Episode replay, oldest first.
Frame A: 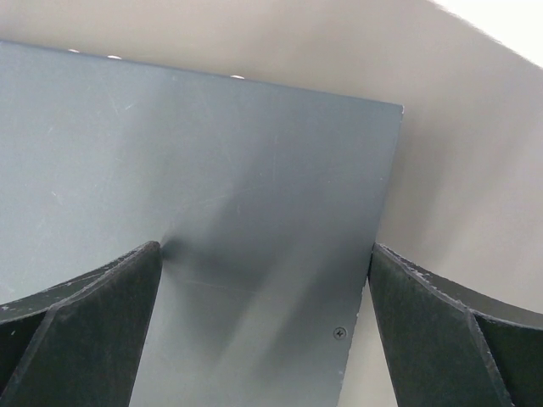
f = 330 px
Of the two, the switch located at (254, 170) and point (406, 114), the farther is point (406, 114).
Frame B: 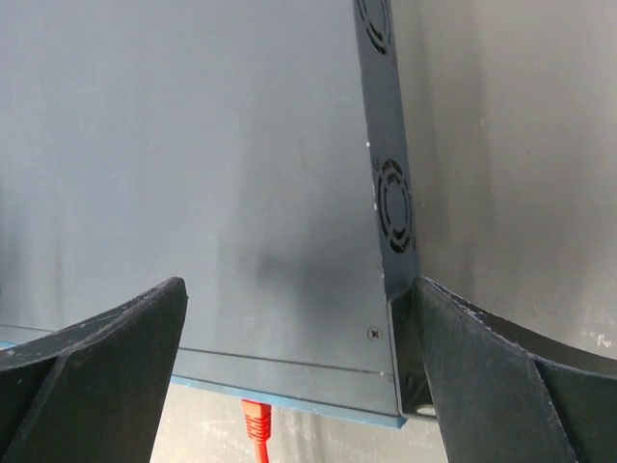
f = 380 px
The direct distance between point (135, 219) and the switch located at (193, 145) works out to 6.0 cm.
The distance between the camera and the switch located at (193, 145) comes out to 17.5 cm.
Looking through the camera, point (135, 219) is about 20.4 cm away.
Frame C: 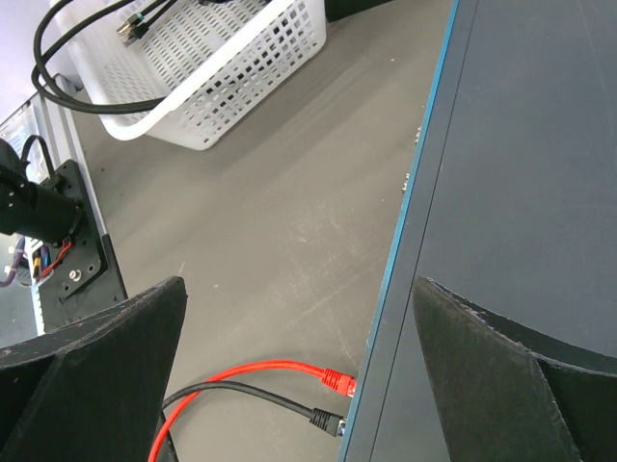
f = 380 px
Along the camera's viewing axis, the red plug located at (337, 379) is 27.0 cm out.
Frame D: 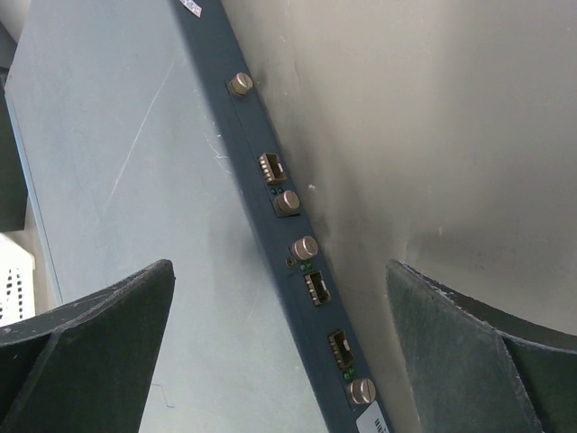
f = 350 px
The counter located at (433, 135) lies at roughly 14.2 cm from the camera.
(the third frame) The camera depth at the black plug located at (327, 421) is 26.3 cm.
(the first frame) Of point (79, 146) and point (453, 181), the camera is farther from point (453, 181).
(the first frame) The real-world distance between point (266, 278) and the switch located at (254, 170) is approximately 4.7 cm.
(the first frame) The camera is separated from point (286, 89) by 13.7 cm.
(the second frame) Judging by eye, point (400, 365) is 12.9 cm from the camera.
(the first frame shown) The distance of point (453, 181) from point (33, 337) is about 18.2 cm.
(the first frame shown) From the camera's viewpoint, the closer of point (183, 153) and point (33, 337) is point (33, 337).
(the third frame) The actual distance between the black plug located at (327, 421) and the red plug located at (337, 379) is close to 2.8 cm.
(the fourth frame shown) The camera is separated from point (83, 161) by 26.2 cm.
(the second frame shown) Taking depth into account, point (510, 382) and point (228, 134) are 13.6 cm apart.
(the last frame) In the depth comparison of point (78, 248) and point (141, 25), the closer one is point (141, 25).
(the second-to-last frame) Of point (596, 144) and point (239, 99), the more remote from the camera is point (239, 99).
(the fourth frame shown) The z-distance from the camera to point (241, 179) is 16.0 cm.
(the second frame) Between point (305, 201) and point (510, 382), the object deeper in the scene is point (305, 201).
